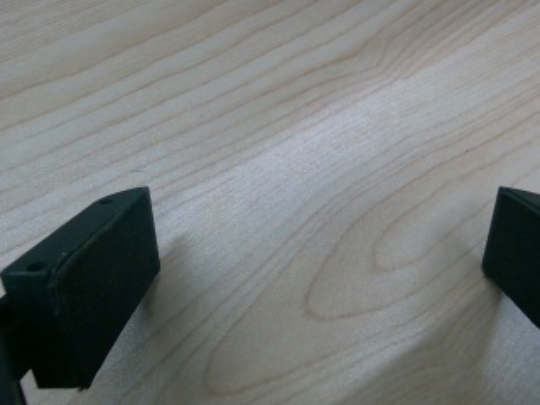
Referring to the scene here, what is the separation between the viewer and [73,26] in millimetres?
121

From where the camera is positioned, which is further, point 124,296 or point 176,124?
point 176,124

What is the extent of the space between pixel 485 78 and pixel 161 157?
0.318ft

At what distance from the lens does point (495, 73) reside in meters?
0.11

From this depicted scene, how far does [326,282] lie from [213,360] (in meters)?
0.03

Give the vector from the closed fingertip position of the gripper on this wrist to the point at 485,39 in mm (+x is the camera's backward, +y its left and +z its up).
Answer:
(-1, -52, 54)

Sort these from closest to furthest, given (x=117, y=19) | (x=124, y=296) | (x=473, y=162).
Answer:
(x=124, y=296) < (x=473, y=162) < (x=117, y=19)

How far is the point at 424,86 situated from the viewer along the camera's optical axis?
0.10 m

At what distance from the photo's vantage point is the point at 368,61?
0.11m

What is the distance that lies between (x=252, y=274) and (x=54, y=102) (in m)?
0.08

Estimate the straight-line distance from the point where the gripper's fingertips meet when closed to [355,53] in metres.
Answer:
0.05

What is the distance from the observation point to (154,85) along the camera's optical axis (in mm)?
109

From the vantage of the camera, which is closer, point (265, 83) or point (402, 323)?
point (402, 323)

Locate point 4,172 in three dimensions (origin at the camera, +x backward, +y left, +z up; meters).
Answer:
(-0.098, 0.068, 0.008)

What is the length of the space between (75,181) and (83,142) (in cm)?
1.2

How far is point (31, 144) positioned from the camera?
102 millimetres

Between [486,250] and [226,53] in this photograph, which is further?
[226,53]

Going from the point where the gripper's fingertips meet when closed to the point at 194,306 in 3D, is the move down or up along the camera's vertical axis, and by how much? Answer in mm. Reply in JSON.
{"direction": "down", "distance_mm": 21}

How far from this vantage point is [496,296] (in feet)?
0.26

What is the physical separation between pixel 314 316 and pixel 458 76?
82 millimetres

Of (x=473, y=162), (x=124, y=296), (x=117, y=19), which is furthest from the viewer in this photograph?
(x=117, y=19)

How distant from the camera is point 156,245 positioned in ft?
0.28

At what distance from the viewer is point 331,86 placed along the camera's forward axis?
0.11 m

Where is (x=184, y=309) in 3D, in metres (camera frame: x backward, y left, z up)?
(-0.082, 0.019, -0.024)

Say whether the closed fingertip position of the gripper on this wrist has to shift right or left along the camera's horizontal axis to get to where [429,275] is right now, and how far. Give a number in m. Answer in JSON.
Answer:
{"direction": "right", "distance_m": 0.020}

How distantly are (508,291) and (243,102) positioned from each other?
0.08 m

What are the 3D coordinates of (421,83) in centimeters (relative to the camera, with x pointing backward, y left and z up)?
(-10.6, -4.5, 3.5)
